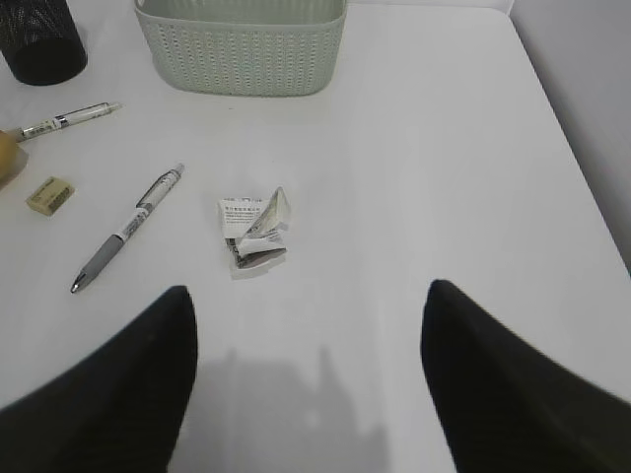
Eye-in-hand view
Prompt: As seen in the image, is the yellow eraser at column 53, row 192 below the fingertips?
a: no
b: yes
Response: a

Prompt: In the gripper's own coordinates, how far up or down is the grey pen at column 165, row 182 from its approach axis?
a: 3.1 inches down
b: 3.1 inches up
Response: a

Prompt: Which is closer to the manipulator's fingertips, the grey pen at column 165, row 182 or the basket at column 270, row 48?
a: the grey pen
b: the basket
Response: a

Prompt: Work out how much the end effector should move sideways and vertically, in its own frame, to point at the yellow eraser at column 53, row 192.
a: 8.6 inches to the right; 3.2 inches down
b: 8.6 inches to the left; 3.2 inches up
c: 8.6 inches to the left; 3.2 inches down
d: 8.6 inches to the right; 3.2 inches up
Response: c

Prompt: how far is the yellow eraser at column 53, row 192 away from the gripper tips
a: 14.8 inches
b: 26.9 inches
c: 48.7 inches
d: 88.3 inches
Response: a

